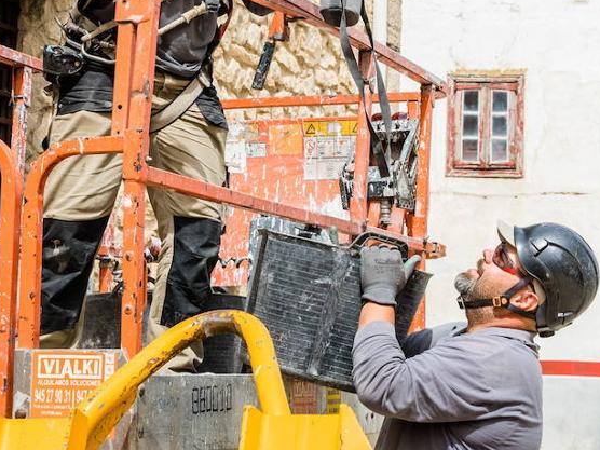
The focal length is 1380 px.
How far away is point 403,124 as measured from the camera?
4.82 metres

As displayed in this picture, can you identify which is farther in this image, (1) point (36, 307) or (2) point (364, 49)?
(2) point (364, 49)

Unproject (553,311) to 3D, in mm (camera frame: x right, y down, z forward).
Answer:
(695, 237, 3793)

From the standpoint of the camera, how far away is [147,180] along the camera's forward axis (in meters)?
3.26

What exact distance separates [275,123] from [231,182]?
343 mm

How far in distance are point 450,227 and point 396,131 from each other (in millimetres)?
11681

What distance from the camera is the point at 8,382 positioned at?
129 inches

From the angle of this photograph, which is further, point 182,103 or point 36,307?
point 182,103

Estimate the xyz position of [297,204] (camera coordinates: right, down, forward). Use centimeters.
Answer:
(-1, -9, 617)

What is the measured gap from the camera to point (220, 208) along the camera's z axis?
500 centimetres

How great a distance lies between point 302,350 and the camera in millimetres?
3729

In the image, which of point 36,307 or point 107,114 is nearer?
point 36,307

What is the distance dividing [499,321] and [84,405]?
133 cm

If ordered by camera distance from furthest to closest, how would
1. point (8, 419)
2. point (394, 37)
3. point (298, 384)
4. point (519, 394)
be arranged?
point (394, 37) → point (298, 384) → point (519, 394) → point (8, 419)

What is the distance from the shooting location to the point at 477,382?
351cm

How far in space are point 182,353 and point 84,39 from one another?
110cm

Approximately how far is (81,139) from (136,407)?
65 centimetres

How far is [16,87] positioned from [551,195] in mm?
11723

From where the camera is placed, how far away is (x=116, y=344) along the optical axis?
181 inches

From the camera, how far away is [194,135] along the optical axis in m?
4.49

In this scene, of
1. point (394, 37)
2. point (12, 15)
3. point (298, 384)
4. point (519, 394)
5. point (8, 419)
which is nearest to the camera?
point (8, 419)

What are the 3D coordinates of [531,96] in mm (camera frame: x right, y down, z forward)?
(2750, -1524, 16298)

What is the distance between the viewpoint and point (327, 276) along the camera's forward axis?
375 cm
